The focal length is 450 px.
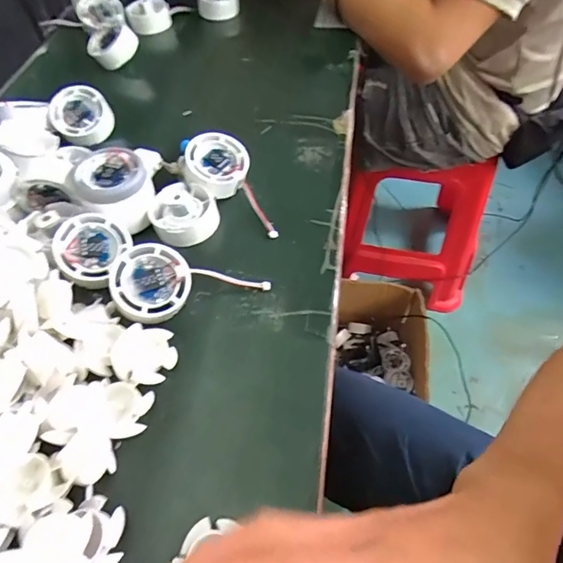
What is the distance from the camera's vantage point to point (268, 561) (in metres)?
0.164

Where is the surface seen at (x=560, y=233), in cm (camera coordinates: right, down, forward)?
(82.7, -14.2, 132.6)

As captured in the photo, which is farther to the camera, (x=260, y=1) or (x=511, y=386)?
(x=511, y=386)

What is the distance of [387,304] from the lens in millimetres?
947

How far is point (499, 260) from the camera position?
1.254 m

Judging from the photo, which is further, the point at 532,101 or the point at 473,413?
the point at 473,413

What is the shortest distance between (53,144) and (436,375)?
949 mm

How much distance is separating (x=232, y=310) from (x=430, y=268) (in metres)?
0.851

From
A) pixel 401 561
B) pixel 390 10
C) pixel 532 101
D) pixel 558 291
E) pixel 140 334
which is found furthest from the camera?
pixel 558 291

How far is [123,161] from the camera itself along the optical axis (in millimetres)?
371

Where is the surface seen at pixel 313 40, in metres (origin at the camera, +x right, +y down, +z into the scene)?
(0.043, -0.323, 0.601)

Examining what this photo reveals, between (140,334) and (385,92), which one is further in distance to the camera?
(385,92)

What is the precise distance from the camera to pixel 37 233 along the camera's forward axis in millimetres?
367

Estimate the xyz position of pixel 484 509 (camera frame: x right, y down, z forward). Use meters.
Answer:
(0.088, 0.099, 0.195)

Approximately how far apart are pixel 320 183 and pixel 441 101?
0.446 m

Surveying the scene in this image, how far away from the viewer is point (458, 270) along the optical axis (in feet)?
3.619

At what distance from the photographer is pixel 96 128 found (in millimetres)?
451

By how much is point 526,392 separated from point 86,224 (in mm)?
333

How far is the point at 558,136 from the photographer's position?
2.783 ft

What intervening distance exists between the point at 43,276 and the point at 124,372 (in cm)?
9.6

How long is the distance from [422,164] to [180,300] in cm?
65.5

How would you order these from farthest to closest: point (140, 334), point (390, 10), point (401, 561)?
point (390, 10) > point (140, 334) > point (401, 561)

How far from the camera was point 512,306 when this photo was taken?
1.206 meters
